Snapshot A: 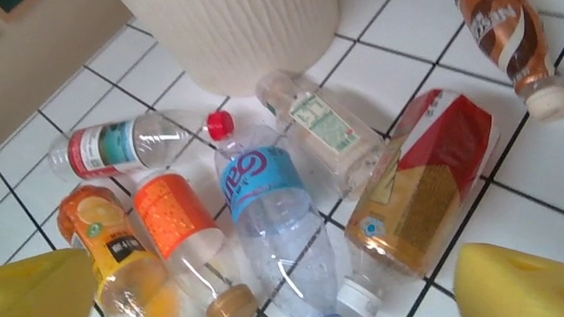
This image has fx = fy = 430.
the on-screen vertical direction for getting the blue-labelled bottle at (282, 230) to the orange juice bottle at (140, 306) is down
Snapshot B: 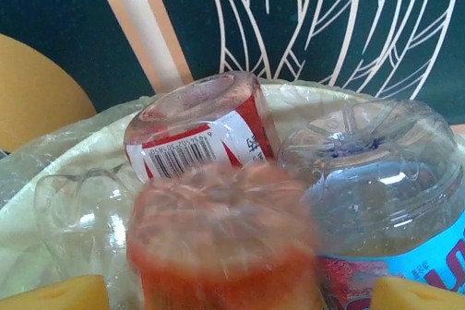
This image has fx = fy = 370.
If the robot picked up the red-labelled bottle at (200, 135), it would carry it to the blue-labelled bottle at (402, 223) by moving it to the right in the frame.
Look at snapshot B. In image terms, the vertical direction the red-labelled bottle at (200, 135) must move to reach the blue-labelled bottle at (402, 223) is down.
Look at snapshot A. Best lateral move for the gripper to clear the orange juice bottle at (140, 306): right.
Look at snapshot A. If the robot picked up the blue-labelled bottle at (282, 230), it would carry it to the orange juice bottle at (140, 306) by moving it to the left in the frame.
